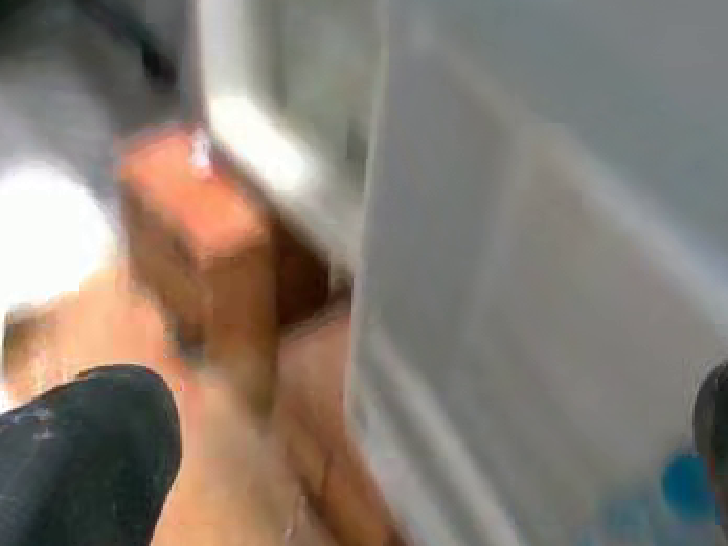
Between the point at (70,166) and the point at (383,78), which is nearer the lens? point at (383,78)
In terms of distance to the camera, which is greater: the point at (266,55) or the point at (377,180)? point at (266,55)
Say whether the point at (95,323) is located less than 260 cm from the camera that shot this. Yep.
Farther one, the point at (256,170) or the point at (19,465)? point at (256,170)
